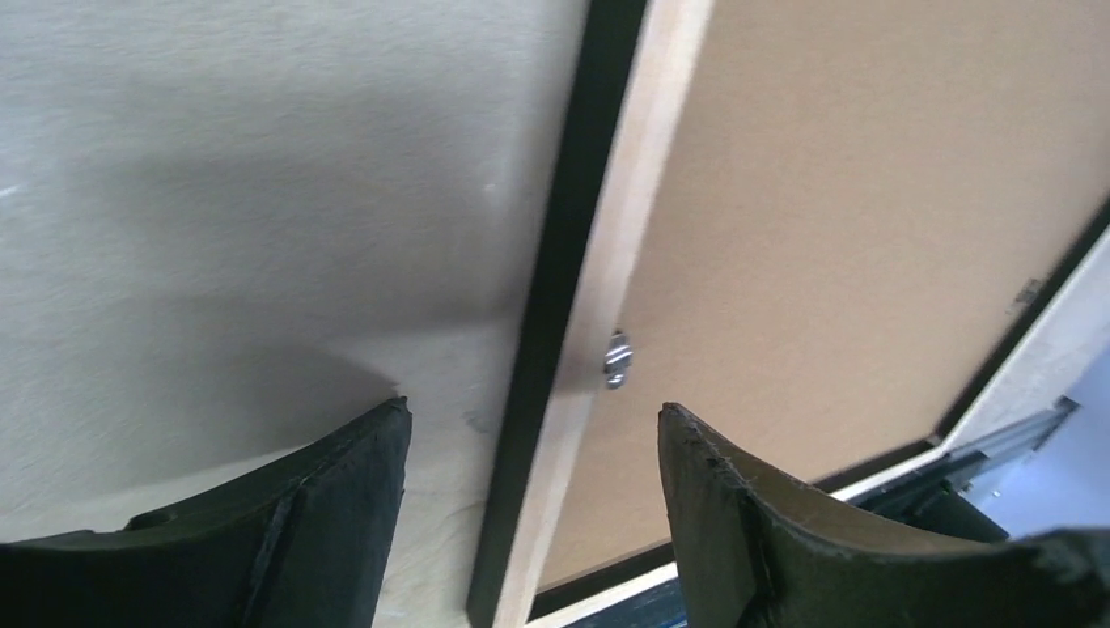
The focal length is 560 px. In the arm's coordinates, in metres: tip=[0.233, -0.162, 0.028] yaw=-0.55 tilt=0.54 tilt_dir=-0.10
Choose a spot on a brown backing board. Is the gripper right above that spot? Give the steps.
Brown backing board: at (884, 186)
Going straight down, the gripper lands at: (506, 373)
Error right in the picture ~ 0.146 m
Error up in the picture ~ 0.031 m
Picture right, in the arm's axes = (cos(yaw), sin(yaw)) = (cos(-0.55), sin(-0.55)) = (0.853, -0.523)
Picture up, in the arm's axes = (-sin(yaw), cos(yaw)) = (0.523, 0.853)
Move = error right * picture right + error up * picture up = 0.146 * (0.853, -0.523) + 0.031 * (0.523, 0.853) = (0.141, -0.050) m
Goal = tip + move = (0.233, -0.162) + (0.141, -0.050) = (0.374, -0.212) m
Length of the move = sqrt(0.141**2 + (-0.050)**2) = 0.150 m
Lined up (within 0.02 m)? 0.150 >= 0.02, so no
